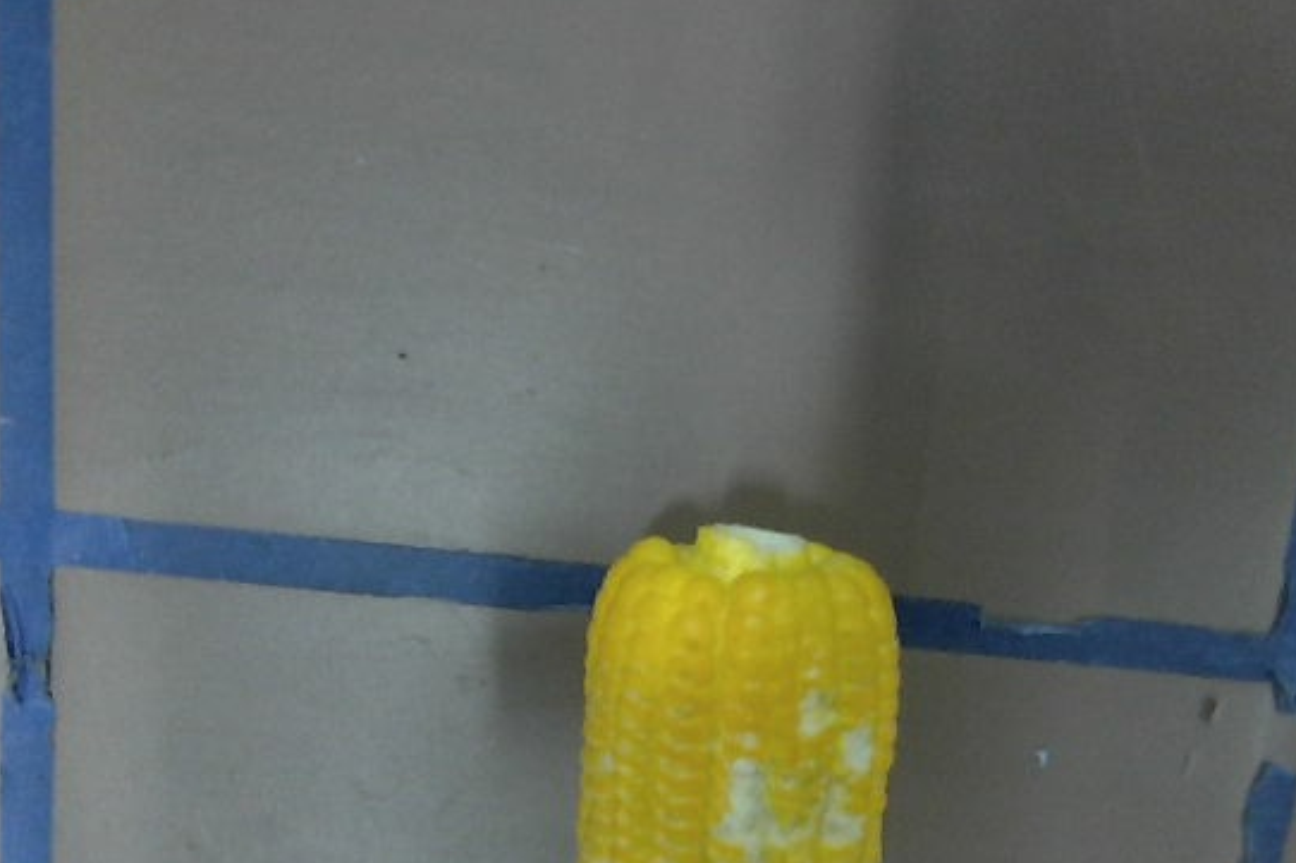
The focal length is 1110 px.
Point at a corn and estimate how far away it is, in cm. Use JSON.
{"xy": [742, 658], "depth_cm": 16.1}
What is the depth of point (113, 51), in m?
0.184
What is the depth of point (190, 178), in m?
0.189
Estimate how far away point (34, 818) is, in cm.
20.9
